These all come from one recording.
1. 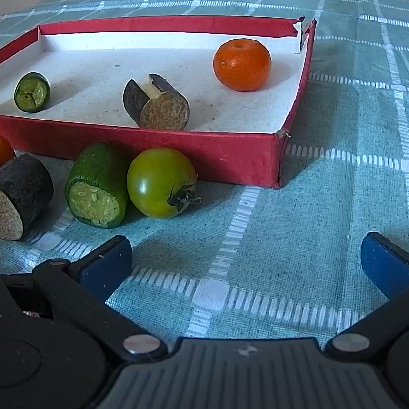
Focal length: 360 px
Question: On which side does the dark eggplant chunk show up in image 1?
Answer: left

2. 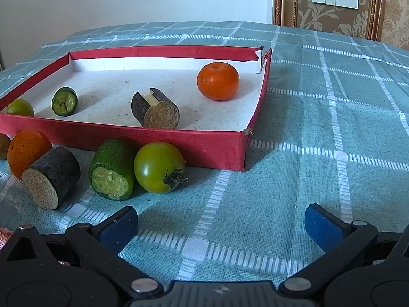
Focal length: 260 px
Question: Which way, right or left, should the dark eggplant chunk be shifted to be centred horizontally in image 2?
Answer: right

